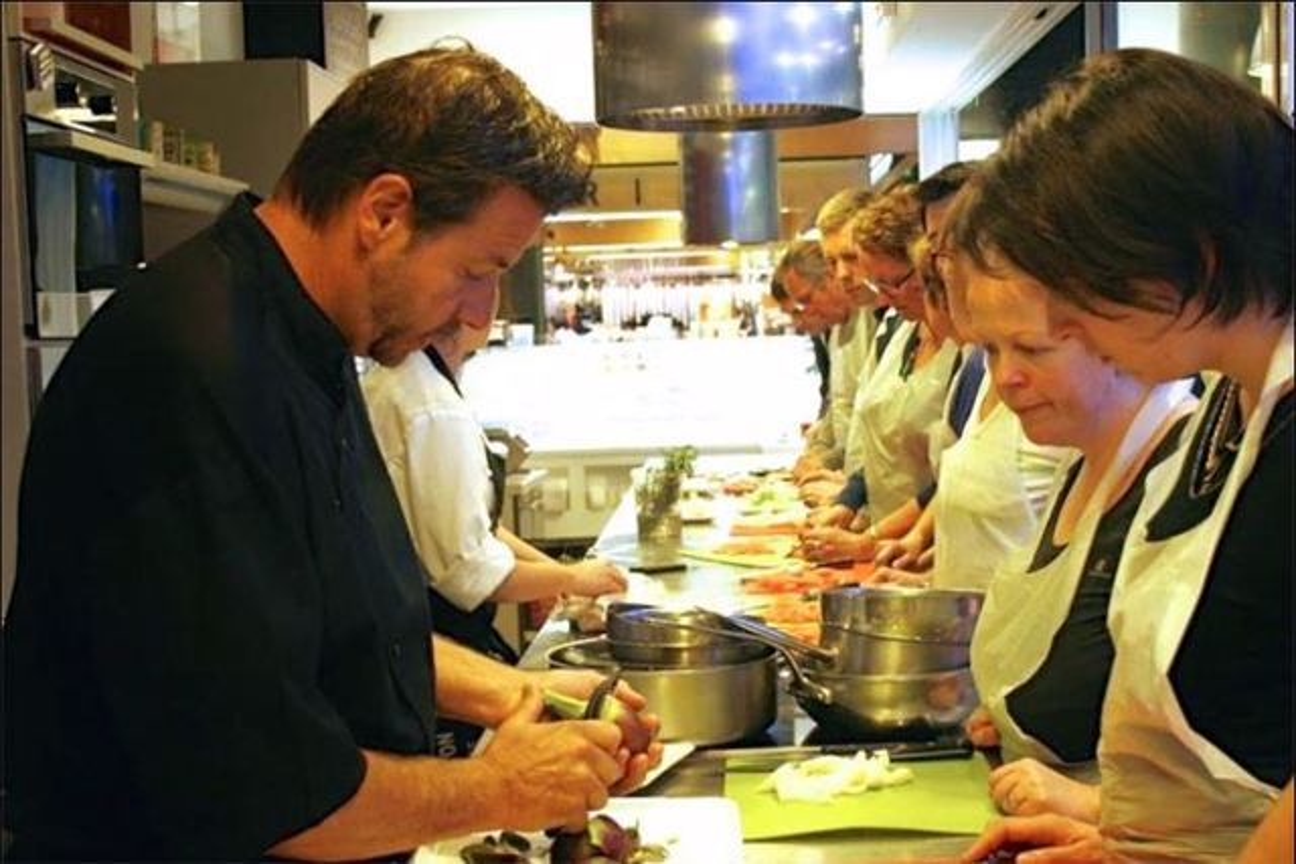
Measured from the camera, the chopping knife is 282 centimeters away.
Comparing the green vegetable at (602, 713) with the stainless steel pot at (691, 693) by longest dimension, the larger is the stainless steel pot.
